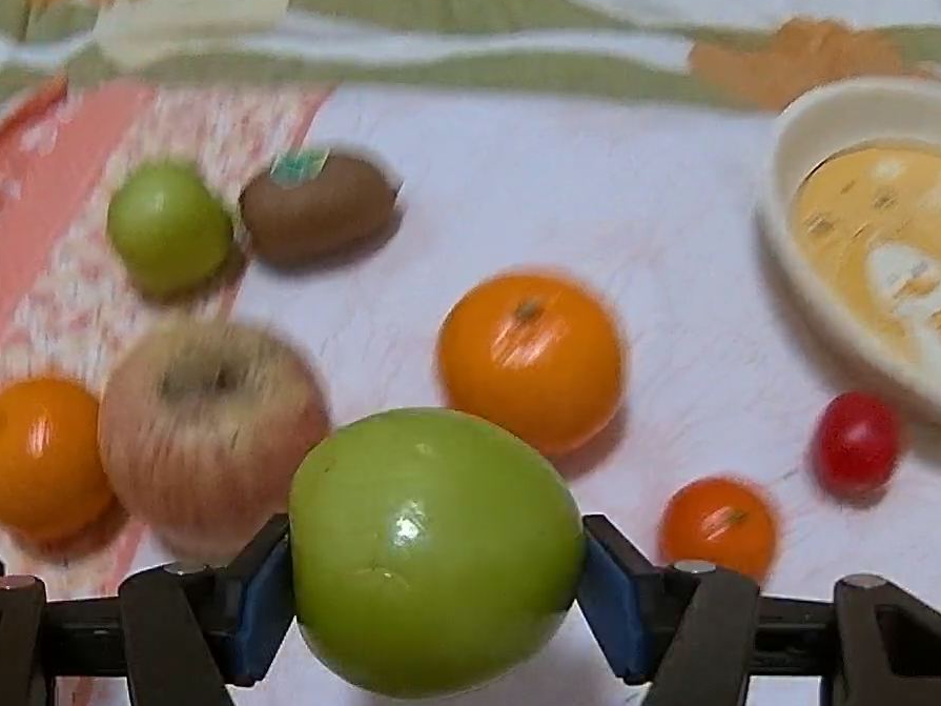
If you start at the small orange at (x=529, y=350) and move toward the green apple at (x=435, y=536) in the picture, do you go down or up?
down
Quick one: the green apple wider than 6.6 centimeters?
no
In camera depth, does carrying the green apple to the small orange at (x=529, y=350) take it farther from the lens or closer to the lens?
farther
